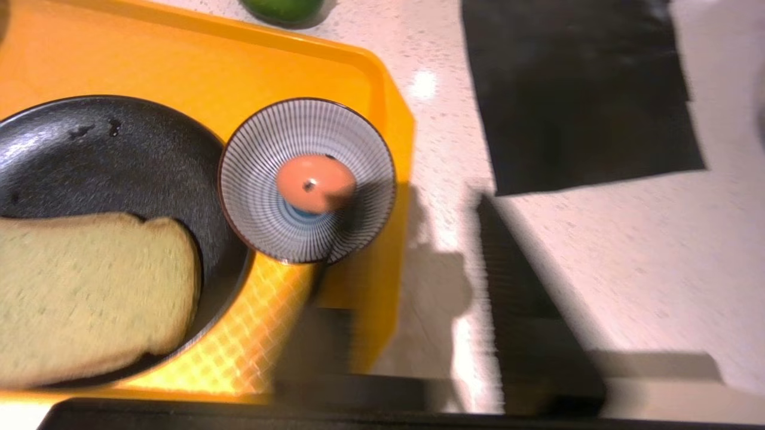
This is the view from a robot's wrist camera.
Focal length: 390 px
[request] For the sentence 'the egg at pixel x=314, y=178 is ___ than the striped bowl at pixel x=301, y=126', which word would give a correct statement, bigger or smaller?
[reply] smaller
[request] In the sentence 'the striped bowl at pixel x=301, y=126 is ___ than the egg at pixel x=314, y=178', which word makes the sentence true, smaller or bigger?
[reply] bigger
